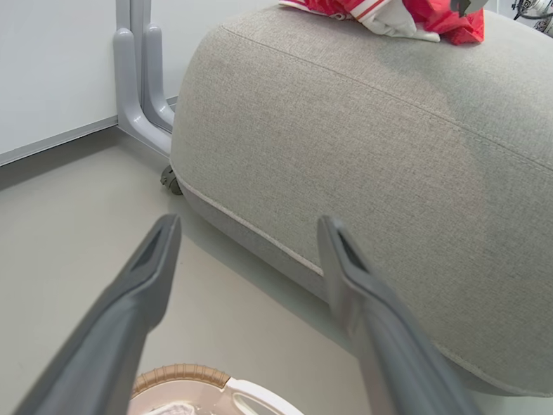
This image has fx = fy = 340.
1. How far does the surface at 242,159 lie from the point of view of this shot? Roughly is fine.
Relative to the camera, the surface at 242,159 sits at a depth of 0.42m.
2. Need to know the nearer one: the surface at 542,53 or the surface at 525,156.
Comparing the surface at 542,53 and the surface at 525,156, the smaller distance from the camera belongs to the surface at 525,156.
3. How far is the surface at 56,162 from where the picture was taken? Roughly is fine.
Looking through the camera, the surface at 56,162 is about 0.64m away.
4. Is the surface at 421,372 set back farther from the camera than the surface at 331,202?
Nope.
